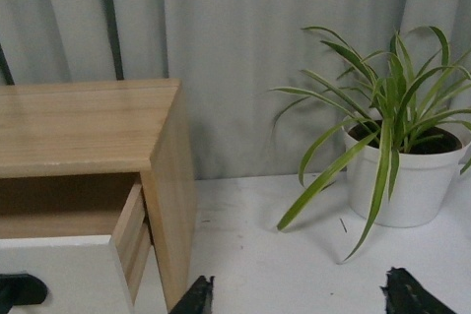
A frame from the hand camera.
<question>How far away along the pointing direction is the drawer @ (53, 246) from the gripper fingertips?</question>
<answer>around 13.5 centimeters</answer>
<question>Give the horizontal offset in the image from the fingertips to the drawer.</question>
<answer>14.2 centimeters to the left</answer>
